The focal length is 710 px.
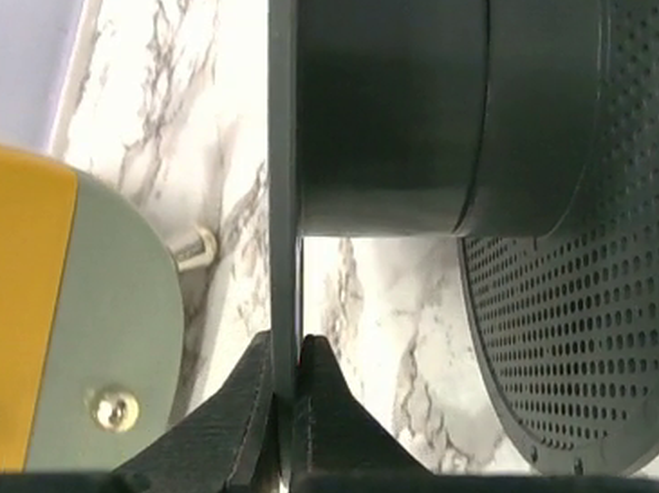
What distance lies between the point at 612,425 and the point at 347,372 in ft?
0.631

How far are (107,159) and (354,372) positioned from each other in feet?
0.857

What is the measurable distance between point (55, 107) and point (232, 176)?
0.234 meters

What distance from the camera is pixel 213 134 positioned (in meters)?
0.400

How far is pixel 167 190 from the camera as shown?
429 mm

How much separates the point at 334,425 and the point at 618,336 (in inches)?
2.70

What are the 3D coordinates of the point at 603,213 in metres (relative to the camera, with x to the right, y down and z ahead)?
(0.055, -0.007, 0.141)

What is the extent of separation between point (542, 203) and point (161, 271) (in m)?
0.233

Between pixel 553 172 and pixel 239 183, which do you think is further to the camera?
pixel 239 183

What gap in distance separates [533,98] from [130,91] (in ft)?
1.215

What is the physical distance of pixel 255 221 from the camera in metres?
0.370

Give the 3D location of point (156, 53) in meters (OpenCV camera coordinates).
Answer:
(-0.110, -0.122, 0.449)

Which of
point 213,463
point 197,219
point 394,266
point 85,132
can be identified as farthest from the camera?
point 85,132

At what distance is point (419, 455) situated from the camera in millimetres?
289

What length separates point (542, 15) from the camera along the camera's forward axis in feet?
0.489

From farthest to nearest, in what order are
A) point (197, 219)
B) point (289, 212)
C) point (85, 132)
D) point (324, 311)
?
point (85, 132) → point (197, 219) → point (324, 311) → point (289, 212)

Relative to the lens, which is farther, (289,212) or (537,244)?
(537,244)

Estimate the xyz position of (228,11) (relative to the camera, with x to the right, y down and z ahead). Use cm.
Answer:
(-5.7, -13.2, 39.7)

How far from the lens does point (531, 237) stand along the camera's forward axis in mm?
169

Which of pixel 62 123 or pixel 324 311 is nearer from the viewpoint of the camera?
pixel 324 311

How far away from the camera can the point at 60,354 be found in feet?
1.058

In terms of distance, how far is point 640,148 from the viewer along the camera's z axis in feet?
0.419

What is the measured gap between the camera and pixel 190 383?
15.78 inches
